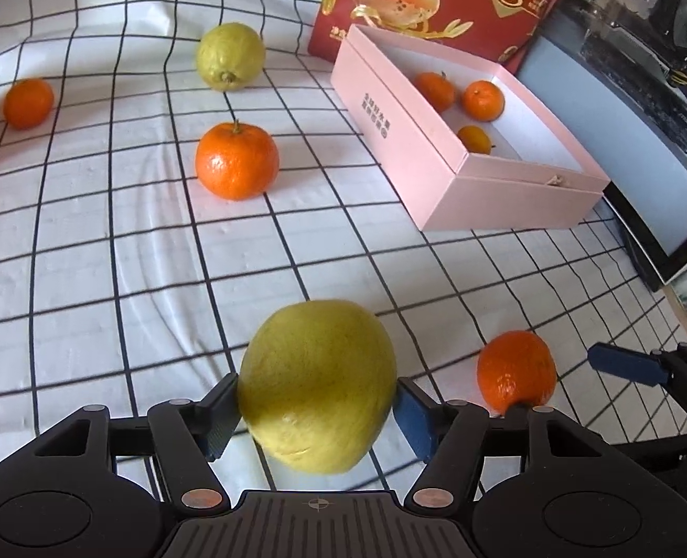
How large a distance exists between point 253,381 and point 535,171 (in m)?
0.23

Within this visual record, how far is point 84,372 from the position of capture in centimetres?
14.3

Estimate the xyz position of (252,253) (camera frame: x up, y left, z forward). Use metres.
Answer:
(0.014, 0.049, 0.208)

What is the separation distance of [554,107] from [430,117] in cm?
30.2

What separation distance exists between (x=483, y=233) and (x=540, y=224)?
0.233ft

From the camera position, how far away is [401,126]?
0.26 meters

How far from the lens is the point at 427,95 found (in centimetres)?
35.7

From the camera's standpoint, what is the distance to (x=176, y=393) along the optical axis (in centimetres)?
15.3

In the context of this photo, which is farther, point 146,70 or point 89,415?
point 146,70

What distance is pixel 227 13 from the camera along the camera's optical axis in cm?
30.2

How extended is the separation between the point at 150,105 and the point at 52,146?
0.09m

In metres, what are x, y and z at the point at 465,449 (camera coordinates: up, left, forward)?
(-0.036, -0.027, 0.076)

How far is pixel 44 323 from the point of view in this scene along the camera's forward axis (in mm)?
147

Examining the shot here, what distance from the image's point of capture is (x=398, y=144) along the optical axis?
26.5cm

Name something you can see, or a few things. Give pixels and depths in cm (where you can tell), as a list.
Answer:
- yellow-green pear (316, 385): 11.4 cm
- dark monitor (641, 117)
- tangerine (237, 160): 20.0 cm

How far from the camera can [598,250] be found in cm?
34.1

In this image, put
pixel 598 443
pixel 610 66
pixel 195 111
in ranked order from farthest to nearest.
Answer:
pixel 610 66 → pixel 195 111 → pixel 598 443
